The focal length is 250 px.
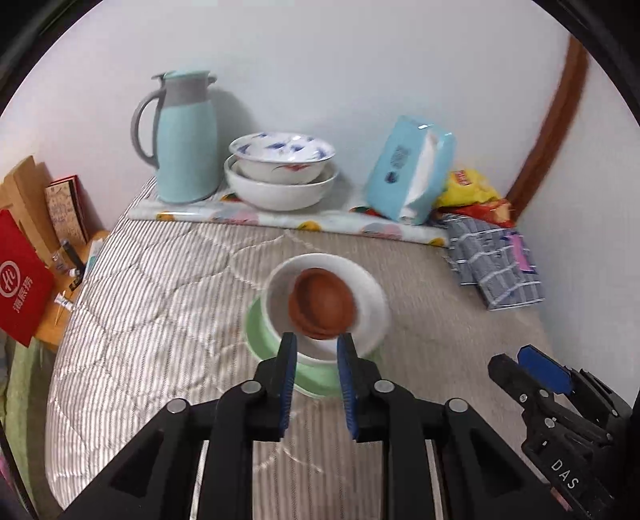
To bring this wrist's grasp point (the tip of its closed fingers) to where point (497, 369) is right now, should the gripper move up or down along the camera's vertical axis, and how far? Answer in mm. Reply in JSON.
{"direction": "down", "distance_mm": 23}

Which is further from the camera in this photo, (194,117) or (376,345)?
(194,117)

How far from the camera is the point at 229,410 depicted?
2.52 inches

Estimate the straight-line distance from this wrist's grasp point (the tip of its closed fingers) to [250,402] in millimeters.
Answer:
65

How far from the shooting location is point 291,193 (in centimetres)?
33.9

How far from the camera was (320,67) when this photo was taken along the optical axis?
331mm

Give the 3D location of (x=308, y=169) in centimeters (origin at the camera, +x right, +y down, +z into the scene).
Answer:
(-1.2, -16.4, 34.4)

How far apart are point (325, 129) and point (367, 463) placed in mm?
554

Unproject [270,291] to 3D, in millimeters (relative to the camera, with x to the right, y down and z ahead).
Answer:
(-43, 12, 224)

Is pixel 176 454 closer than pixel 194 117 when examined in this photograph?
Yes

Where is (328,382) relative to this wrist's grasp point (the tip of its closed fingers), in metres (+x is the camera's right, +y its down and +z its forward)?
(0.012, 0.070, 0.099)

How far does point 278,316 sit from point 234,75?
17.54 inches

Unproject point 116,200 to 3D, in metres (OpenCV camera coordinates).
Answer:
(-0.544, -0.212, 0.478)

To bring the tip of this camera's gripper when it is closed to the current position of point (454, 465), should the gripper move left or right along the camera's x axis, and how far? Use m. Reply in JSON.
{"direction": "right", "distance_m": 0.039}

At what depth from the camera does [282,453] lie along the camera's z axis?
0.196m

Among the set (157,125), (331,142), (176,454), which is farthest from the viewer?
(331,142)

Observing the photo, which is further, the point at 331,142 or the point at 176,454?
the point at 331,142

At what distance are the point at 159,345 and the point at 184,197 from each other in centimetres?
26.8

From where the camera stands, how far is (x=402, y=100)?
0.384 m

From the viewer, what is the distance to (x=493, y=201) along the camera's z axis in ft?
1.424

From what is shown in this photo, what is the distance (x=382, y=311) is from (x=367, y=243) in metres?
0.191

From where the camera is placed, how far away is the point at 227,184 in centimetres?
44.4

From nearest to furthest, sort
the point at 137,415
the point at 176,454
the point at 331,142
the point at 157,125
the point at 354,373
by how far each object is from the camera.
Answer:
the point at 176,454 < the point at 354,373 < the point at 137,415 < the point at 157,125 < the point at 331,142

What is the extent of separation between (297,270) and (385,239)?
229mm

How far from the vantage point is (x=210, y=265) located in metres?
0.322

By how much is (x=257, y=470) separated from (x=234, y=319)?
6.88 inches

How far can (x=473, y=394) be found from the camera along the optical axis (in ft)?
0.862
